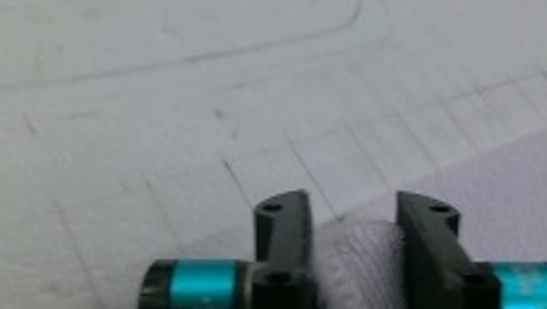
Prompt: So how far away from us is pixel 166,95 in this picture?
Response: Approx. 14.3 cm.

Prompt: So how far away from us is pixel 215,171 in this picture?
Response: Approx. 13.4 cm.

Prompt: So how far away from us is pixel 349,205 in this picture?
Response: Approx. 14.1 cm.

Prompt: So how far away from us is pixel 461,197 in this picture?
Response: Approx. 15.6 cm.

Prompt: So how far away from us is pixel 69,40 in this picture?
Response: Approx. 14.4 cm.

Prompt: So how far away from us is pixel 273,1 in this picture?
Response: Approx. 18.0 cm.

